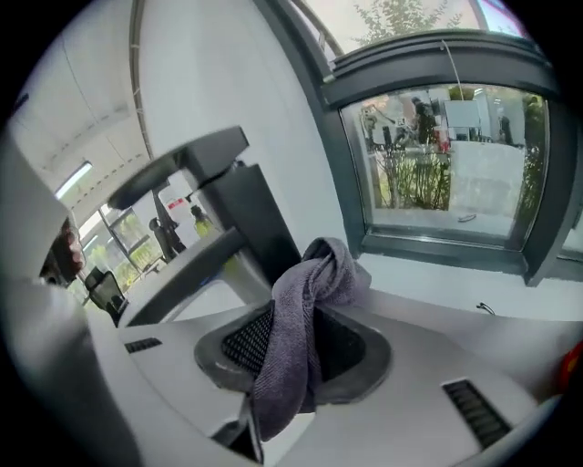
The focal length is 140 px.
### Locate a grey cloth and estimate the distance from the camera (millimeters).
(313, 283), 102 mm

